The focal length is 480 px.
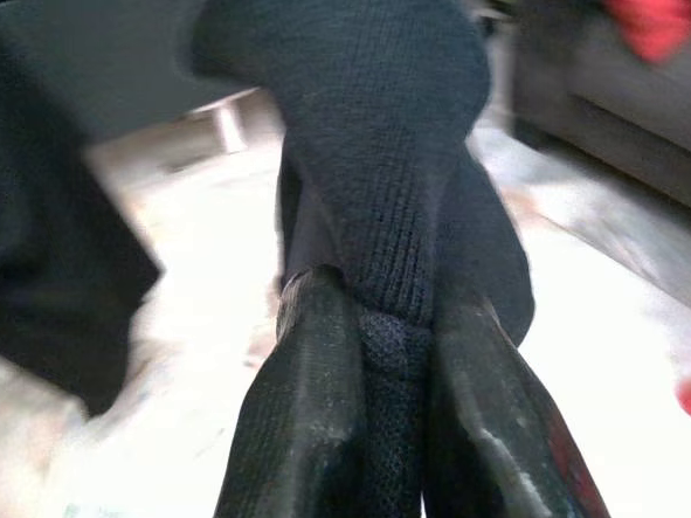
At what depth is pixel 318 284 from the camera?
0.075 metres

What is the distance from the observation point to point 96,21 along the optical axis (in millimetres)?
899

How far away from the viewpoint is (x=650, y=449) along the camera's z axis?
840mm

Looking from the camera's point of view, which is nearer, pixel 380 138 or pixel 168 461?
pixel 380 138

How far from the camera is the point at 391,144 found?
0.076 meters

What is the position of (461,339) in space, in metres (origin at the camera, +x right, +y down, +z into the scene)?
(0.016, 0.011, 0.065)

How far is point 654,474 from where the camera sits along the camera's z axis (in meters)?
0.814

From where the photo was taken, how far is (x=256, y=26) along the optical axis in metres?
0.085

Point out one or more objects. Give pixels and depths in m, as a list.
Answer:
- black knitted garment [365,119]: 0.077 m

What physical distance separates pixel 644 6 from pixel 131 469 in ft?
4.175

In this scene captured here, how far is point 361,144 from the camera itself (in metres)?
0.076

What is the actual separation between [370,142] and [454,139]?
1.6 cm

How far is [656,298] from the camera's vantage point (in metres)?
1.036

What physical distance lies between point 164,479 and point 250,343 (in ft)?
0.945

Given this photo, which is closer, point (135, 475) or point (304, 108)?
point (304, 108)

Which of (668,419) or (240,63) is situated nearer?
(240,63)

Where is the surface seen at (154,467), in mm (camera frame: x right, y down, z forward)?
(-335, 366, 829)

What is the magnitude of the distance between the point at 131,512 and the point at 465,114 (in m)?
0.917
